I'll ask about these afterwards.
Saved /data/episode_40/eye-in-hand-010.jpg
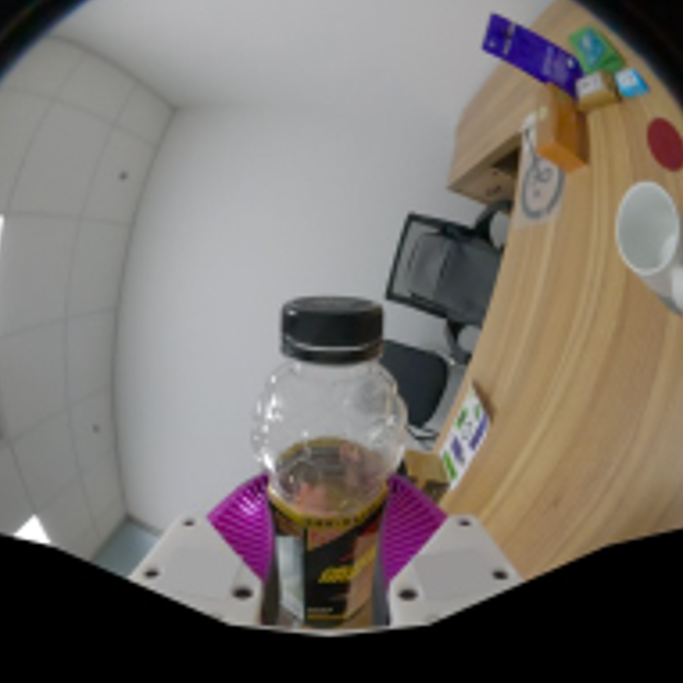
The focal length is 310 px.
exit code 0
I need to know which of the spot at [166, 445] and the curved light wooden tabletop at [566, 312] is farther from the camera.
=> spot at [166, 445]
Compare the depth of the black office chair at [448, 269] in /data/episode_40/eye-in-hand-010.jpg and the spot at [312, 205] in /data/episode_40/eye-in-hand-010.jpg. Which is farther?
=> spot at [312, 205] in /data/episode_40/eye-in-hand-010.jpg
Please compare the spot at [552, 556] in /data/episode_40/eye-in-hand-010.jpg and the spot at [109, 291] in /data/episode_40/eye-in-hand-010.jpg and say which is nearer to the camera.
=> spot at [552, 556] in /data/episode_40/eye-in-hand-010.jpg
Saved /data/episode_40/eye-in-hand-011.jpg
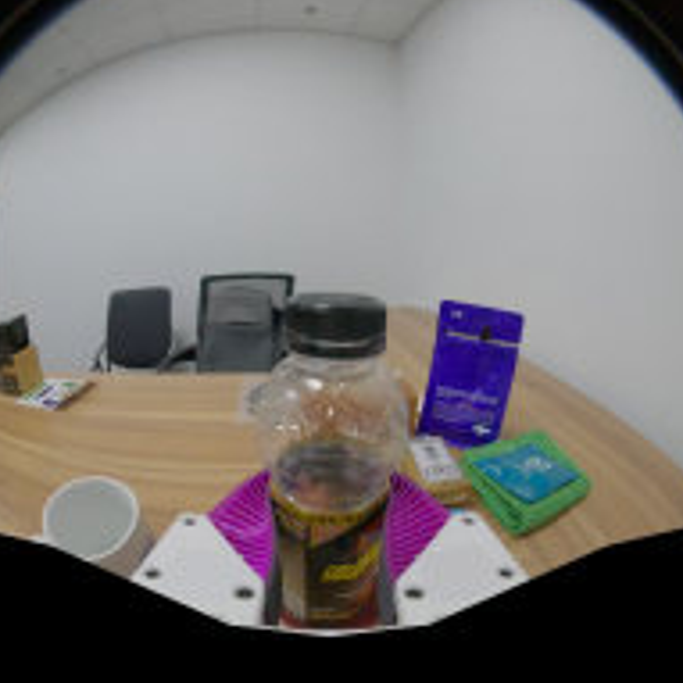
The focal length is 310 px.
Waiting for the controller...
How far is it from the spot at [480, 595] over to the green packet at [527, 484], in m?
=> 0.29
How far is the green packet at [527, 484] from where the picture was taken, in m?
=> 0.27
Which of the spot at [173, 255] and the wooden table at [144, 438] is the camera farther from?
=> spot at [173, 255]
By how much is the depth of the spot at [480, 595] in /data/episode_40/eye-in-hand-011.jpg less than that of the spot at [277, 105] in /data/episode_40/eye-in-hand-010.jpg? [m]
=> 1.46
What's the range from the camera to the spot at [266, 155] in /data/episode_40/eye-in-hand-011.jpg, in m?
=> 1.45
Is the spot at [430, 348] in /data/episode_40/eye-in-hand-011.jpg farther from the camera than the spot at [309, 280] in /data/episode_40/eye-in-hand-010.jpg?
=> No.
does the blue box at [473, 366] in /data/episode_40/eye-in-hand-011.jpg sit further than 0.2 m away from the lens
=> Yes.
